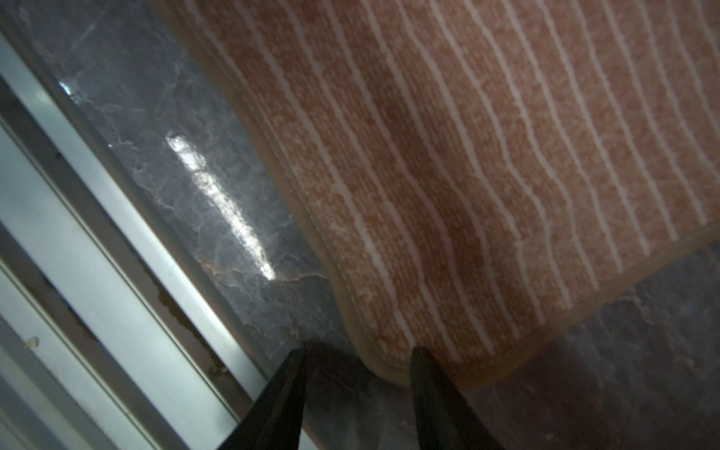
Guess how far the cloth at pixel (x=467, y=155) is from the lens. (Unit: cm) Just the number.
9.5
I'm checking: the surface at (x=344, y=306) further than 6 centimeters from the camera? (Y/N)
Y.
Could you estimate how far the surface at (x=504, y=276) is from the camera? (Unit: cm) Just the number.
10.3
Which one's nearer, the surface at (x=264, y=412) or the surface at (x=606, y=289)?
surface at (x=264, y=412)
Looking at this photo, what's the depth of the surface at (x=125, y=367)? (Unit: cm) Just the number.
9.3
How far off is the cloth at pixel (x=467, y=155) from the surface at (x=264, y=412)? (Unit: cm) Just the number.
10.0
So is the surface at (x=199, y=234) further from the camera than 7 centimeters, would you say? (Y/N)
Y.
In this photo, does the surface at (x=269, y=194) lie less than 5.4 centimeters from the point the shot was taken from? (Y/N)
N.
